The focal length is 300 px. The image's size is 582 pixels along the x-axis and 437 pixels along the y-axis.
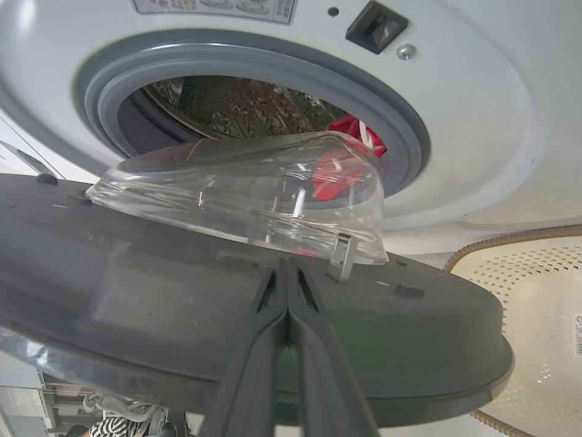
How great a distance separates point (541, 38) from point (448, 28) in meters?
0.044

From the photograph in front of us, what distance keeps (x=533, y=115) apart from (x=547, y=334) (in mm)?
334

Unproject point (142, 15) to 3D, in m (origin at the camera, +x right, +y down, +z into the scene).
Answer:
(-0.082, -0.113, 0.167)

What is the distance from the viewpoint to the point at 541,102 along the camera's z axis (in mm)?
184

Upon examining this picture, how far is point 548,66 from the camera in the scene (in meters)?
0.161

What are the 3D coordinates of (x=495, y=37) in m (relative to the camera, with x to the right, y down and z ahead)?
(0.100, -0.088, 0.151)

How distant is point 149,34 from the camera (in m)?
0.176

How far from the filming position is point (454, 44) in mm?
157

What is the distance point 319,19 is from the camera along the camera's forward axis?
15.4cm

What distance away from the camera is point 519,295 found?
39.2 centimetres

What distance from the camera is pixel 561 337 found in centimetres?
37.4

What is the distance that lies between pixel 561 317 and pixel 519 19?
40.6cm

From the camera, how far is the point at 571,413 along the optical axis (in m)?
0.338

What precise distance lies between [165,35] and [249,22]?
53mm

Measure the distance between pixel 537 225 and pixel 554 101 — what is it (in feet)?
0.707

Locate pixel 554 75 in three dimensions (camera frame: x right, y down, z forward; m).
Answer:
(0.142, -0.077, 0.165)

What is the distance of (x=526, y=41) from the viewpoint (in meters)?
0.150
